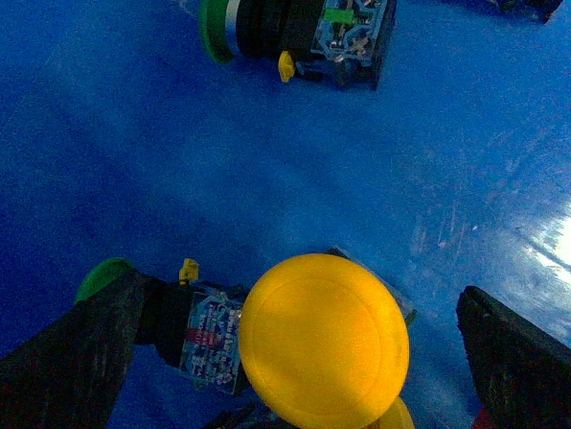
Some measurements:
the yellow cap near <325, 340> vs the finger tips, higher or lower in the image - lower
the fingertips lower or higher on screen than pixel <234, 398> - higher
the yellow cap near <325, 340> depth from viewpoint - 3.1 inches
